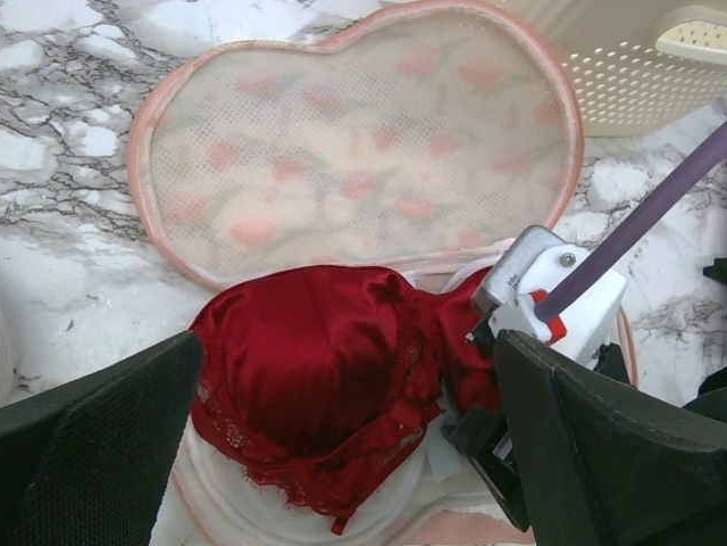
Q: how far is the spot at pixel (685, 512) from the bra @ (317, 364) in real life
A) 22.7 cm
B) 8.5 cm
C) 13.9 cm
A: A) 22.7 cm
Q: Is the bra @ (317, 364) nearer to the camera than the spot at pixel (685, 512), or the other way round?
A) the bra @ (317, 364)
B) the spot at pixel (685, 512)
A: B) the spot at pixel (685, 512)
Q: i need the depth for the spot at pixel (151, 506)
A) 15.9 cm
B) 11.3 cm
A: B) 11.3 cm
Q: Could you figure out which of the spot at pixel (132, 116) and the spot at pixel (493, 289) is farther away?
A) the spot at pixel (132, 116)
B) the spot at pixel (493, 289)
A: A) the spot at pixel (132, 116)
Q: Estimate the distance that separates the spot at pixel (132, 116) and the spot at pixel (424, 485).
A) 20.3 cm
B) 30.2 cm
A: B) 30.2 cm
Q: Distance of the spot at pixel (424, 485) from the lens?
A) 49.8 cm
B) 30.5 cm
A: B) 30.5 cm
